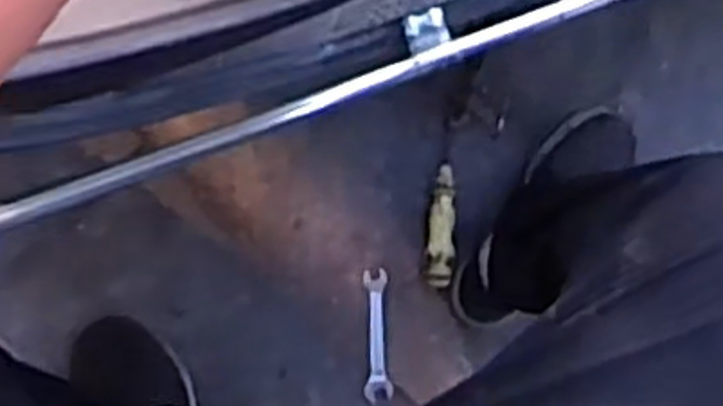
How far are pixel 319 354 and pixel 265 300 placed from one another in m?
0.081

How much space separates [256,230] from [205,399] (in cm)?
18.3

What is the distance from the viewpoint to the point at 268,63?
0.877m

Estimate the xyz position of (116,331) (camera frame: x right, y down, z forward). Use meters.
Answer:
(-0.233, 0.122, 1.023)

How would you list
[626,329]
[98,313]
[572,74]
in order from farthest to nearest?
[572,74] > [98,313] > [626,329]

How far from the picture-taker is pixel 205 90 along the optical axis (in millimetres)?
821

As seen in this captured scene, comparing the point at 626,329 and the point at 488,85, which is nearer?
the point at 626,329

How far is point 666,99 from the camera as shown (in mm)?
1249

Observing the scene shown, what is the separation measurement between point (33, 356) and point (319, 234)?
0.319m

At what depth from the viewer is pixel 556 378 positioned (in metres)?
0.668

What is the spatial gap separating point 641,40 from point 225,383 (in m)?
0.605

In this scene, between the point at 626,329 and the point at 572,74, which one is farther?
the point at 572,74

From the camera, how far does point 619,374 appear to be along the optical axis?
65.0 cm

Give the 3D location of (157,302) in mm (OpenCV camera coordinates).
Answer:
(-211, 103, 1112)

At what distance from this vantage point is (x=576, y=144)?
1172mm

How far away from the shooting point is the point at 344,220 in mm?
1158

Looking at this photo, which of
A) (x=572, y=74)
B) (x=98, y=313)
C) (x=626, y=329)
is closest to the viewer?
(x=626, y=329)

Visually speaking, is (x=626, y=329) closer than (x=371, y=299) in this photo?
Yes

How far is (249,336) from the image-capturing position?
1.130 metres

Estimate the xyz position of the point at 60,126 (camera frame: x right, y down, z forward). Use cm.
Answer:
(-19.7, -5.0, 70.2)

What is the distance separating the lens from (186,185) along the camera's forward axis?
1.131 m

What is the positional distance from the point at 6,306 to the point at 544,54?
63.8 centimetres

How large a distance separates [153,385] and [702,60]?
718mm
